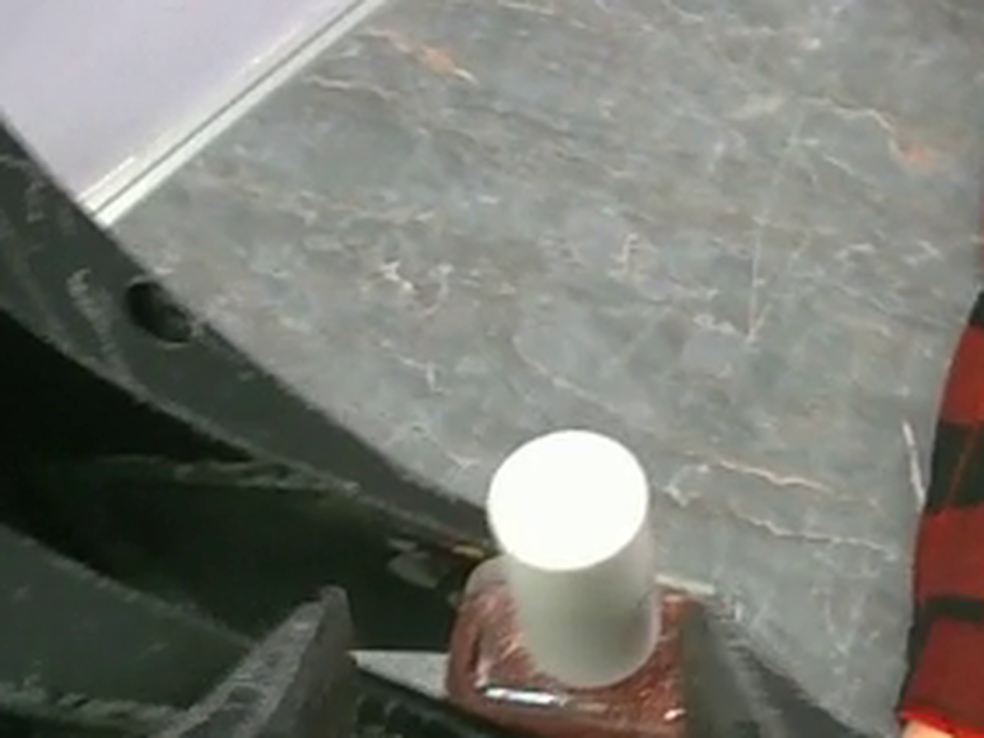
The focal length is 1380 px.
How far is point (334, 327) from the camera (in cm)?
63.8
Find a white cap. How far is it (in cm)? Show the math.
Position in the image: (565, 501)
Edges: (504, 567), (654, 550)
Size in pixels = √((654 - 504)² + (567 - 550)²) = 151 px
Physical size ≈ 1.5 cm
Distance = focal length × physical size / size in pixels = 1380 × 1.5 / 151 = 13.7 cm
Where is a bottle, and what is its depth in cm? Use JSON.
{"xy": [565, 631], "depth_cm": 14.5}
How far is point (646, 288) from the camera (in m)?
0.62
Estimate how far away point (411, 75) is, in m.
0.69
